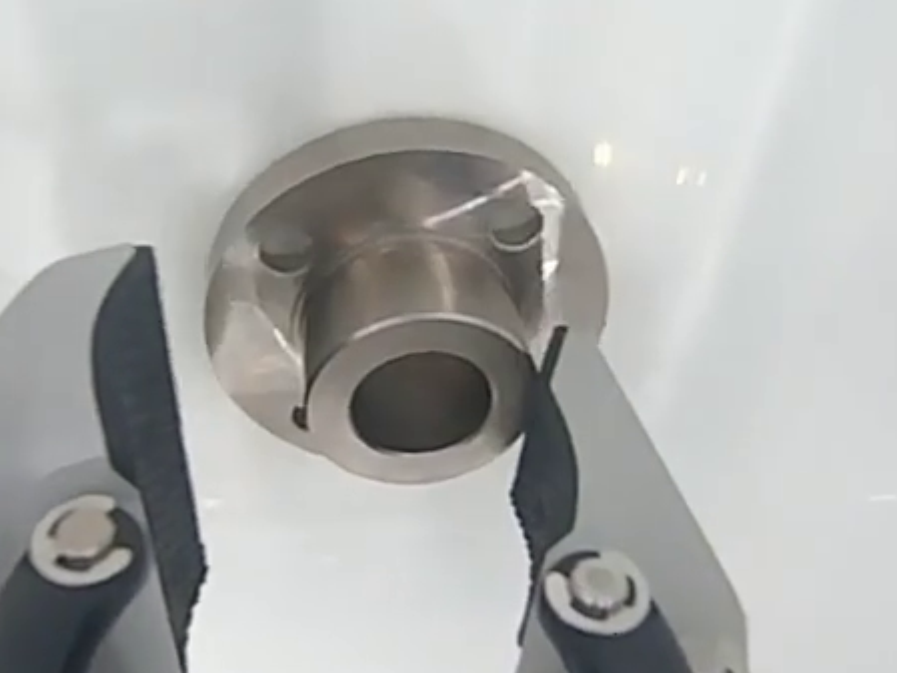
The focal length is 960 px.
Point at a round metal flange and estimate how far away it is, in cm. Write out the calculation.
Position in the image: (389, 281)
Edges: (256, 180), (527, 386)
Apparent span = √((527 - 256)² + (386 - 180)²) = 340 px
Actual span ≈ 4.3 cm
Distance = focal length × actual span / apparent span = 960 × 4.3 / 340 = 12.1 cm
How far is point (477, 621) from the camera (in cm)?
19.5
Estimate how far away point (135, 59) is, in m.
0.114
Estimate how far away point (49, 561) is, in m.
0.088
